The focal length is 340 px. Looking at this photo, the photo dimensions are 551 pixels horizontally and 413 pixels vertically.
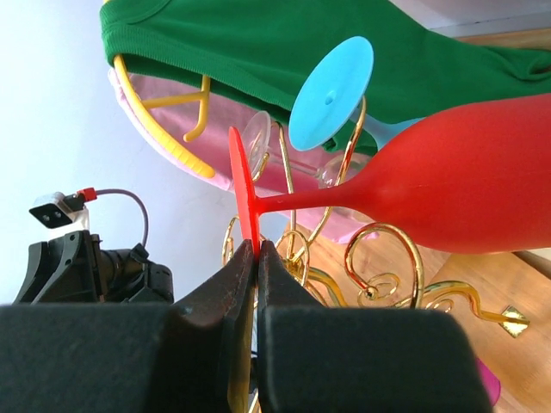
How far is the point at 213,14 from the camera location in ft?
0.935

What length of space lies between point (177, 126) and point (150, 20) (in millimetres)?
90

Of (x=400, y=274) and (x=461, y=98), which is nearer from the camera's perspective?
(x=461, y=98)

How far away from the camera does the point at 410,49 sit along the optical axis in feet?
1.464

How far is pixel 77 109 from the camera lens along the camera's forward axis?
0.707 meters

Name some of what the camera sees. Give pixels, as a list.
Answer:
- blue wine glass (331, 95)
- red wine glass (464, 185)
- gold wire rack (417, 267)

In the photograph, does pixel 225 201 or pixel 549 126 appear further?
pixel 225 201

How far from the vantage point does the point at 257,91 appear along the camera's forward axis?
26.9cm

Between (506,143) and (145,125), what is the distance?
8.33 inches

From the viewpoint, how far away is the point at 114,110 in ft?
2.404

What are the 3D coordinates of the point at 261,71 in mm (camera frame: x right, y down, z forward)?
(-10, -113, 285)

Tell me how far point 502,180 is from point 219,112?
260 millimetres

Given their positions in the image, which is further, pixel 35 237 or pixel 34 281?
pixel 35 237

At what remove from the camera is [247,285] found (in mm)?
94

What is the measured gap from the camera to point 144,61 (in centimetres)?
24.7

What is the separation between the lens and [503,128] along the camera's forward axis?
0.401 ft

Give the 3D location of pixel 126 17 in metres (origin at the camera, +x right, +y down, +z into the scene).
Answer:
(-0.107, -0.136, 0.241)

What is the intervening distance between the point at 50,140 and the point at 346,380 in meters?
0.849
